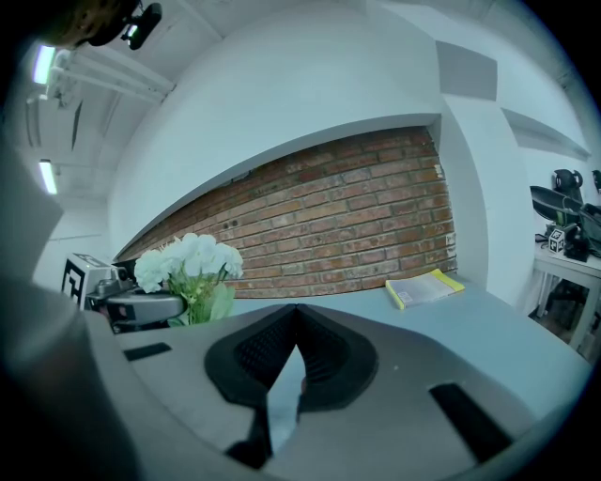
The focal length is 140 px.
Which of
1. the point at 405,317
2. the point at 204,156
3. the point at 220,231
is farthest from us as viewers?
the point at 220,231

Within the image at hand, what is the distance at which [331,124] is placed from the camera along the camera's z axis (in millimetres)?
432

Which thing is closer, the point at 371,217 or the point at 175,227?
the point at 371,217

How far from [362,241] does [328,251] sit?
155 millimetres

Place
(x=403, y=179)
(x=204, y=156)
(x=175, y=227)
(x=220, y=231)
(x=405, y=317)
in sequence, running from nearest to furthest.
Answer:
(x=405, y=317) < (x=403, y=179) < (x=204, y=156) < (x=220, y=231) < (x=175, y=227)

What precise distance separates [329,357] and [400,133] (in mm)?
794

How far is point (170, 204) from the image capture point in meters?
0.736

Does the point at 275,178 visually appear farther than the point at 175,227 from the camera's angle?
No

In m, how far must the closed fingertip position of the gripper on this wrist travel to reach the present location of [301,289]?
0.598

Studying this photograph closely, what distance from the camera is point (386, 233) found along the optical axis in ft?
1.762

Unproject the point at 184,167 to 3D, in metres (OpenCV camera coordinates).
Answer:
(-0.682, -0.410, 0.672)

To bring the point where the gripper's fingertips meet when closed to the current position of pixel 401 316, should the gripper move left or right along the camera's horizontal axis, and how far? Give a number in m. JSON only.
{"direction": "right", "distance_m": 0.326}

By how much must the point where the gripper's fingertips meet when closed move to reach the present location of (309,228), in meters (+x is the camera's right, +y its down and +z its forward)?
(0.059, -0.084, 0.524)

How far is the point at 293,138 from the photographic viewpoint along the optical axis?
0.479m

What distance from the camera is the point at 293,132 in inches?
18.73

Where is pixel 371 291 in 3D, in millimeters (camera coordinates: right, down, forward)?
(319, 243, 551)

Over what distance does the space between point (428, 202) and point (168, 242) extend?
1.783 meters

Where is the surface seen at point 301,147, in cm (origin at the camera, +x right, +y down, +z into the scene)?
(1.7, -37.1, 53.7)

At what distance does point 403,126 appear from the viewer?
421mm

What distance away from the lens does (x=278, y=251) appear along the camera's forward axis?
0.684 meters

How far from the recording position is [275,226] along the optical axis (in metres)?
0.677

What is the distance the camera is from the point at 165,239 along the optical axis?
3.303 ft

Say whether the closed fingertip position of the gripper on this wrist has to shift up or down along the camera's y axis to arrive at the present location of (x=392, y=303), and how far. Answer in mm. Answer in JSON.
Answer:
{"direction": "down", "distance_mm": 189}

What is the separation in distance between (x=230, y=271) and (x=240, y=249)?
0.625m

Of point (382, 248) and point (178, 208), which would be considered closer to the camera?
point (382, 248)

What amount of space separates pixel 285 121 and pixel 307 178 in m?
0.259

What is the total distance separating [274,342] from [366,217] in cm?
58.6
